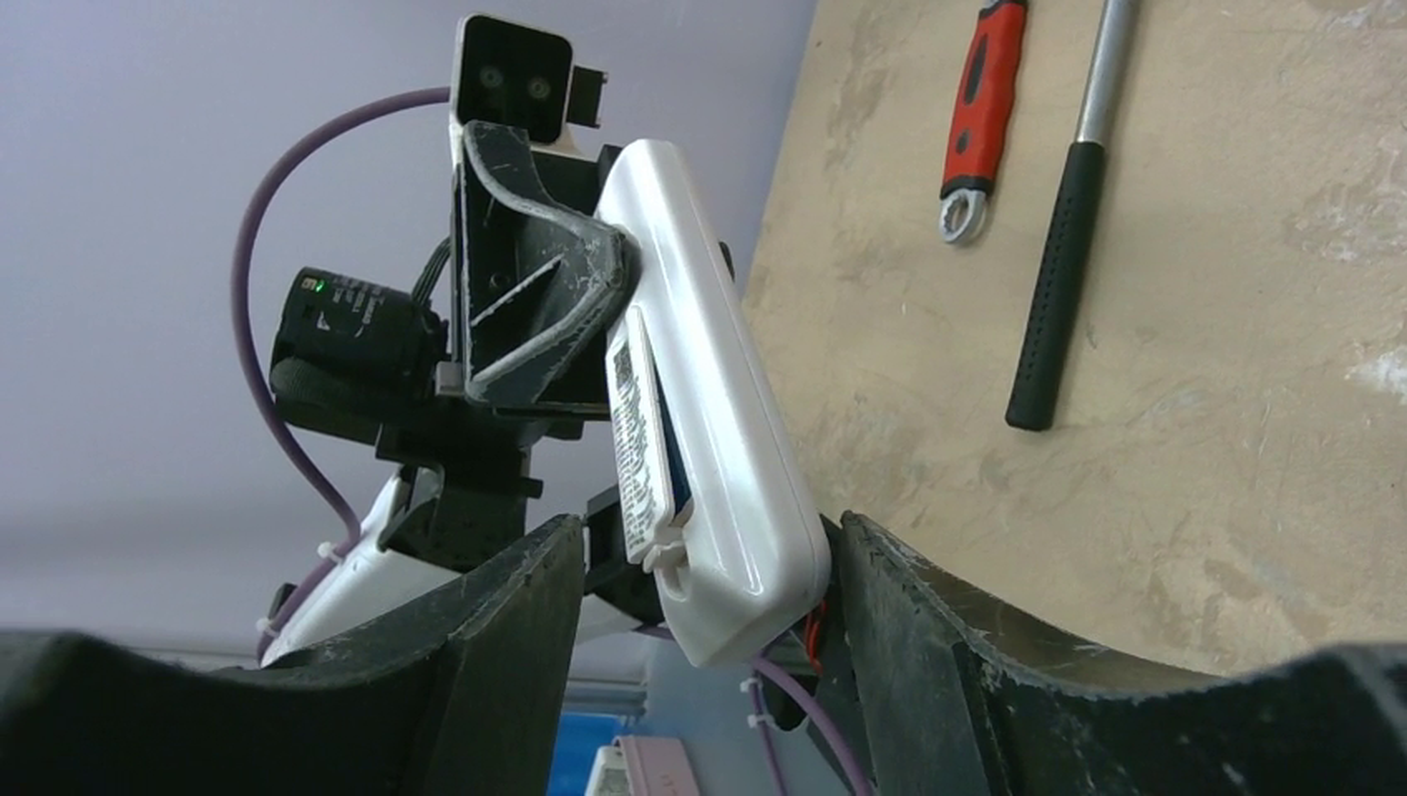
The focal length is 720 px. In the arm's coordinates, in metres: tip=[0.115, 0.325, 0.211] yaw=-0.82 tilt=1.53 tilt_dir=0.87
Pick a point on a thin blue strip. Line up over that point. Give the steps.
Thin blue strip: pixel (677, 476)
Going straight down, the gripper lands at: (707, 535)
Offset right in the image ~ 0.002 m
Offset up in the image ~ 0.012 m
Image right, in the arm's axes = (cos(yaw), sin(yaw)) = (cos(-0.82), sin(-0.82)) = (0.682, -0.731)
Image up, in the arm's axes = (-sin(yaw), cos(yaw)) = (0.731, 0.682)
Move = offset right * image right + offset up * image up = 0.002 * (0.682, -0.731) + 0.012 * (0.731, 0.682) = (0.010, 0.007) m
New position = tip + move = (0.115, 0.325) + (0.010, 0.007) = (0.125, 0.332) m
Distance to move = sqrt(0.010**2 + 0.007**2) = 0.012 m
Lined up before moving (within 0.02 m)? 0.012 < 0.02, so yes
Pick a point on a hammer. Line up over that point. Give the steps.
Hammer: pixel (1071, 216)
Going straight down, the gripper lands at: (707, 535)
Offset right in the image ~ -0.006 m, ignoring height (the point only appears right of the landing spot because of the viewpoint)
Offset up in the image ~ 0.182 m
Image right, in the arm's axes = (cos(yaw), sin(yaw)) = (cos(-0.82), sin(-0.82)) = (0.682, -0.731)
Image up, in the arm's axes = (-sin(yaw), cos(yaw)) = (0.731, 0.682)
Move = offset right * image right + offset up * image up = -0.006 * (0.682, -0.731) + 0.182 * (0.731, 0.682) = (0.129, 0.129) m
New position = tip + move = (0.115, 0.325) + (0.129, 0.129) = (0.244, 0.454) m
Distance to move = sqrt(0.129**2 + 0.129**2) = 0.182 m
Lined up before moving (within 0.02 m)? 0.182 >= 0.02, so no
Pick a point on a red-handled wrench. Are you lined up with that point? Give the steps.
Red-handled wrench: pixel (979, 106)
Going straight down, the gripper lands at: (707, 535)
Offset right in the image ~ -0.023 m, ignoring height (the point only appears right of the landing spot because of the viewpoint)
Offset up in the image ~ 0.288 m
Image right, in the arm's axes = (cos(yaw), sin(yaw)) = (cos(-0.82), sin(-0.82)) = (0.682, -0.731)
Image up, in the arm's axes = (-sin(yaw), cos(yaw)) = (0.731, 0.682)
Move = offset right * image right + offset up * image up = -0.023 * (0.682, -0.731) + 0.288 * (0.731, 0.682) = (0.195, 0.213) m
New position = tip + move = (0.115, 0.325) + (0.195, 0.213) = (0.310, 0.538) m
Distance to move = sqrt(0.195**2 + 0.213**2) = 0.289 m
Lined up (within 0.02 m)? 0.289 >= 0.02, so no
